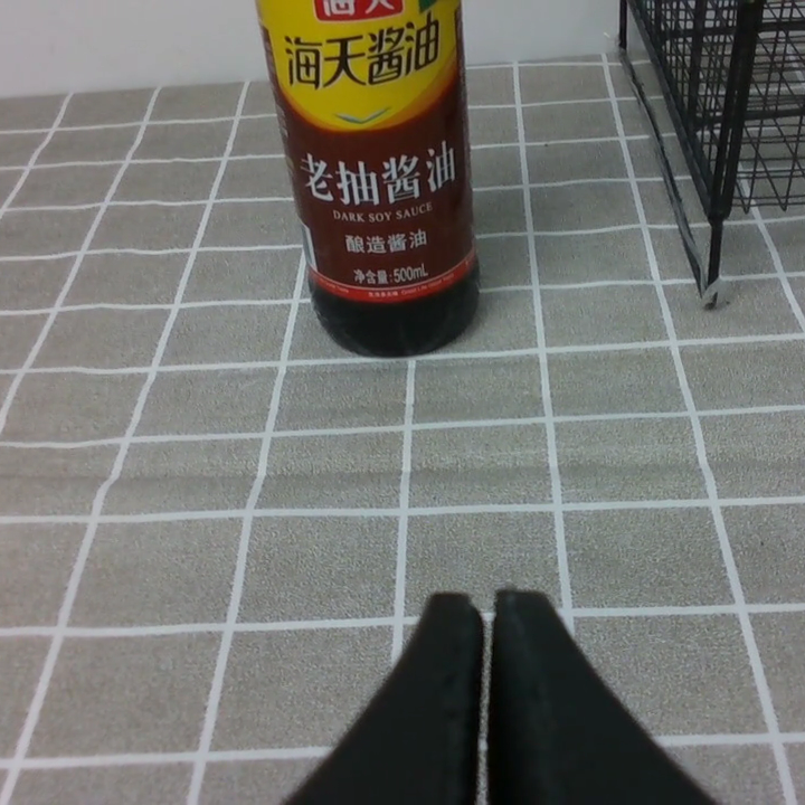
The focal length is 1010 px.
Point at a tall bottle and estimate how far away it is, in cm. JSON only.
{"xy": [362, 54], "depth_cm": 28.8}
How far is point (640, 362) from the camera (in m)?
0.363
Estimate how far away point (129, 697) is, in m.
0.270
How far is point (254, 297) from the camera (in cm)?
40.5
